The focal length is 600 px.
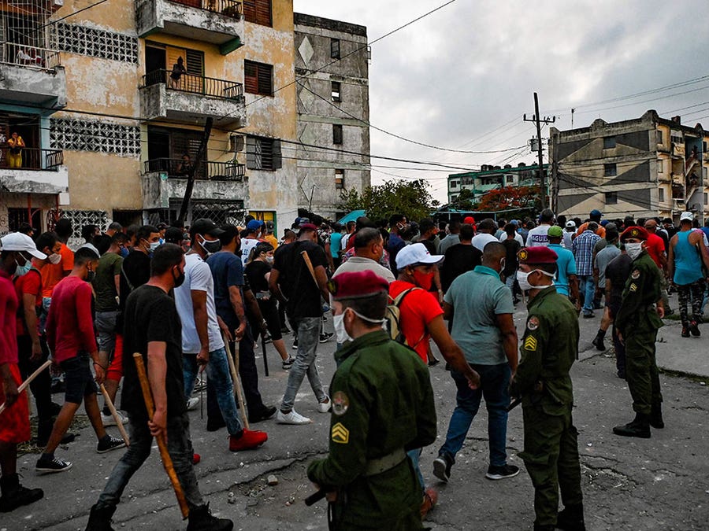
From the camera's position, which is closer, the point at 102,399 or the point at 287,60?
the point at 102,399

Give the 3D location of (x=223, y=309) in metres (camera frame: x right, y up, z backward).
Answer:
(-1.37, -0.46, -6.27)

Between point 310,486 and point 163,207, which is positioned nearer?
point 310,486

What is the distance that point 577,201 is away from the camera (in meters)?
59.4

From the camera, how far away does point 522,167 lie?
68.4 m

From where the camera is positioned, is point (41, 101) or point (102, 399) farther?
point (41, 101)

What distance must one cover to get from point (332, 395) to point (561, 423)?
6.70 ft

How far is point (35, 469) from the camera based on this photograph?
16.7 ft

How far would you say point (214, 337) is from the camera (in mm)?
5507

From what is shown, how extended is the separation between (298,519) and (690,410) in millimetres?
4718

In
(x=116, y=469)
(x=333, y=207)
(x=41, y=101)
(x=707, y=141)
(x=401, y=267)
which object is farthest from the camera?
(x=707, y=141)

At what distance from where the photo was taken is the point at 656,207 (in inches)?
2205

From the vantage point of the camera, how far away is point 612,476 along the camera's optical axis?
488 centimetres

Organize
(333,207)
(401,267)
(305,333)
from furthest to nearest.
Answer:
1. (333,207)
2. (305,333)
3. (401,267)

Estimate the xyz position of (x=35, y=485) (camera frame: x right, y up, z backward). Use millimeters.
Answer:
(-2553, -1767, -4758)

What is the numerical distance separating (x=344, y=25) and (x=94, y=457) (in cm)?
3413

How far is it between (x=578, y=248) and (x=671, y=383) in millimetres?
4700

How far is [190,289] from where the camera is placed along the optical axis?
5.46m

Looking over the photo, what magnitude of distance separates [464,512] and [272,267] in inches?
190

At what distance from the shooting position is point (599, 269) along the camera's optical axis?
10751mm

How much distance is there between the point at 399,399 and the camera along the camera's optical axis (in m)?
2.64

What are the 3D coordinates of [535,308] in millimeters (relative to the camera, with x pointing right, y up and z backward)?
(1233, -296, -4147)

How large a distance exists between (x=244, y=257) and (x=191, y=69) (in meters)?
17.3
